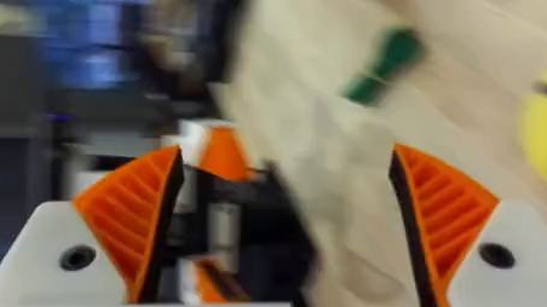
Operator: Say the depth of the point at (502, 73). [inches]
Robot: 12.5 inches
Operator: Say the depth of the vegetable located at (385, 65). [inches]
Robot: 16.2 inches
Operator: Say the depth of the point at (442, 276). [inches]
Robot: 6.6 inches
